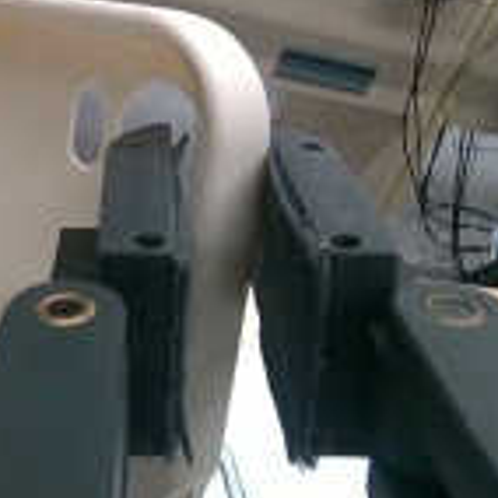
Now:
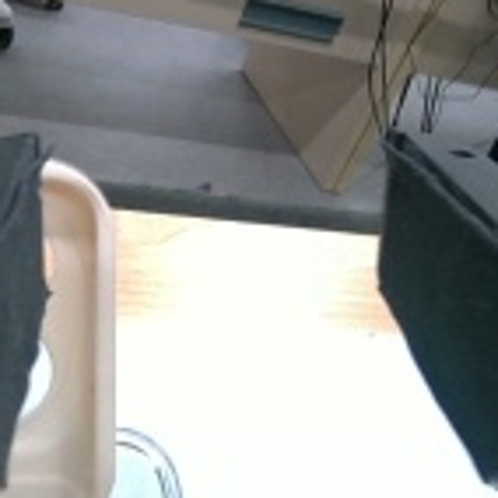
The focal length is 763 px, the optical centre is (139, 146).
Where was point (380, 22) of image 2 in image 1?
[413, 74]
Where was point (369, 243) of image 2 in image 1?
hidden
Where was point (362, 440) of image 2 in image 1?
hidden
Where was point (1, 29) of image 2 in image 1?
hidden
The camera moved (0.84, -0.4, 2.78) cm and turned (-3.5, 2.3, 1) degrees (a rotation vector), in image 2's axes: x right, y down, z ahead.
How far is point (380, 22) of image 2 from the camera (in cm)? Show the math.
Match in image 1: (413, 74)
Lens distortion: small
With the camera's turn undone = (413, 74) rotated by (3.5, -2.3, -1) degrees = (379, 23)
Shift in x = 379 - 380 = -1 px, too small to triangulate
Depth ≈ 151.2 cm
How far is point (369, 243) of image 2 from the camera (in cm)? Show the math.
Match in image 1: hidden, so can't triangulate
Depth ≈ 42.4 cm
